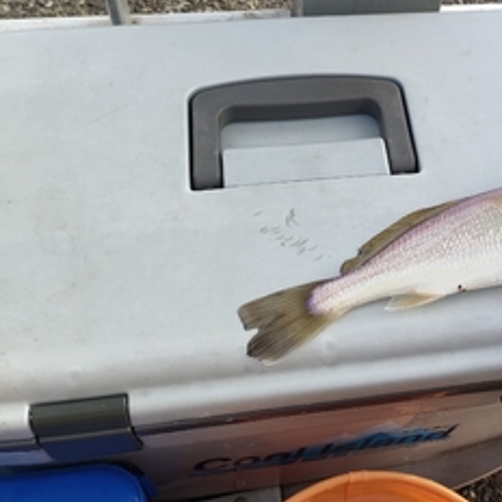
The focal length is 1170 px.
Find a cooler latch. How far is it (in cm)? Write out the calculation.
Location: (85, 429)
Edges: (31, 427), (133, 429)
Span in the image = sqrt((133 - 31)**2 + (429 - 427)**2) = 102 px
True span ~ 5.2 cm
Distance from the camera = focal length * true span / span in the image = 1170 * 5.2 / 102 = 59.6 cm
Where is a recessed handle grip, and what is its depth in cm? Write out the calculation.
Location: (295, 109)
Edges: (191, 122), (403, 107)
Span in the image = sqrt((403 - 191)**2 + (122 - 107)**2) = 213 px
True span ~ 12.8 cm
Distance from the camera = focal length * true span / span in the image = 1170 * 12.8 / 213 = 70.3 cm
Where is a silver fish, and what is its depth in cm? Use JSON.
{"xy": [470, 252], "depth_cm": 64.1}
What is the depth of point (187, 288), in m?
0.625
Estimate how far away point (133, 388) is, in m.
0.607
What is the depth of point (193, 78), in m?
0.708
